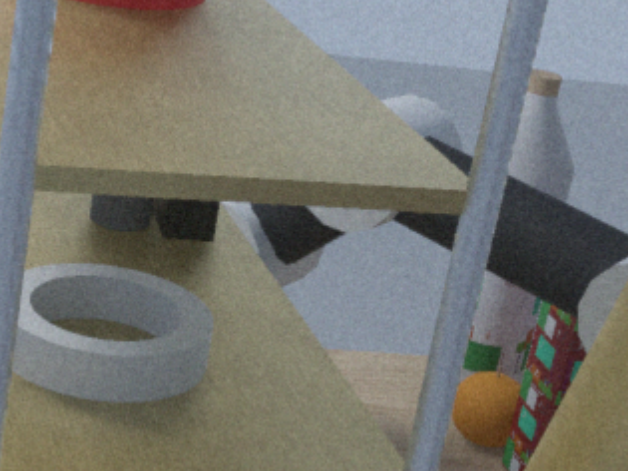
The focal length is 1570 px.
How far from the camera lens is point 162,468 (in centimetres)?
68.1

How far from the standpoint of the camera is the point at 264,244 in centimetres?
121.9

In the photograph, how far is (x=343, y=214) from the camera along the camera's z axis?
1.163m

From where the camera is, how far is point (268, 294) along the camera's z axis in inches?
34.79

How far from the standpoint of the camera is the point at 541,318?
1.326 m

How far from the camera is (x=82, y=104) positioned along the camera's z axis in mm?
683

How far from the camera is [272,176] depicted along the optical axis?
2.089ft
